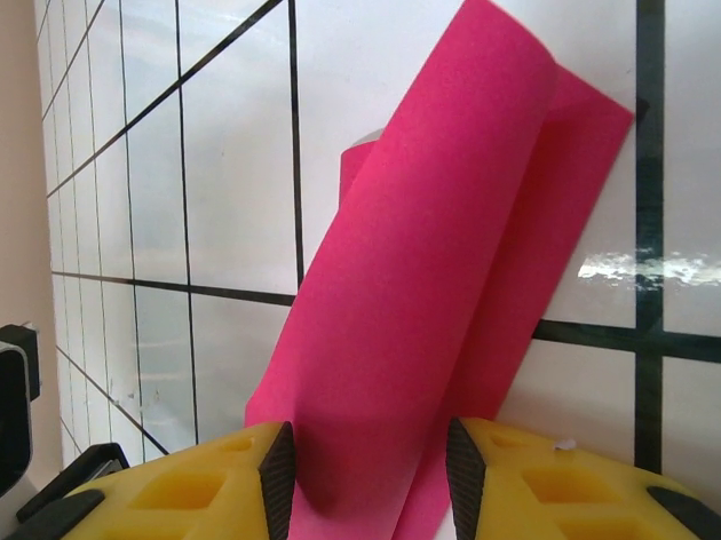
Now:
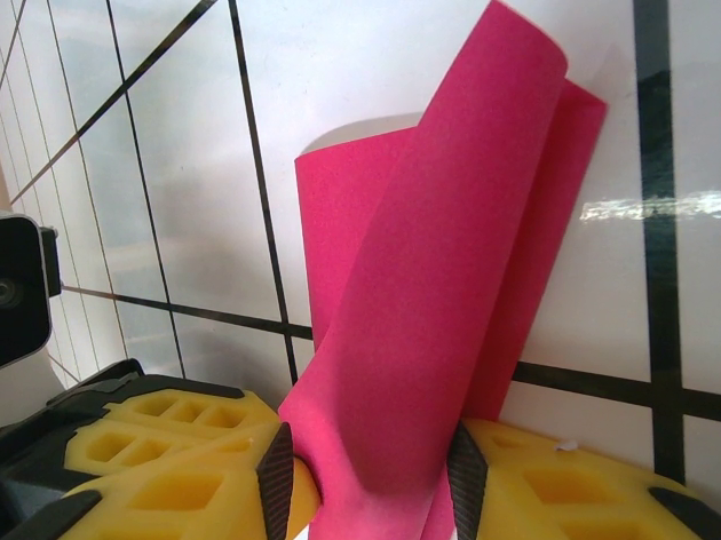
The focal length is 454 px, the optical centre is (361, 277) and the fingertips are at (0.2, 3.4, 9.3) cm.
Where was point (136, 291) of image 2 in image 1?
[158, 276]
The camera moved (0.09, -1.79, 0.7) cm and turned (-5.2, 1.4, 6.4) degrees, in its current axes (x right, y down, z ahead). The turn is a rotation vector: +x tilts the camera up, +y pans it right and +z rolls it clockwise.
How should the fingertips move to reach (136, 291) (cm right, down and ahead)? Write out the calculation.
Same point in image 1: (158, 276)
Lens distortion: small
Corrected for the turn = (158, 276) rotated by (5.2, -1.4, -6.4) degrees = (143, 258)
Shift in y = 258 - 291 = -33 px
Pixels from centre = 258 - 277 = -19 px
Depth = (focal length * move down - pixels from centre * move ahead) / shift = (454 * (-1.79) - (-19) * 0.7) / (-33) = (-812.66 - (-13.3)) / (-33) = -799.36 / (-33) = 24.2 cm
Right of the camera = (x - centre x) * depth / focal length = (136 - 361) * 24.2 / 454 = -12.0 cm
Down from the camera = (y - centre y) * depth / focal length = (291 - 277) * 24.2 / 454 = 0.7 cm
From the fingertips = (right, down, depth) - fingertips = (-12.0, 0.7, 24.2) - (0.2, 3.4, 9.3) = (-12.2, -2.7, 14.9) cm
Between the fingers? no
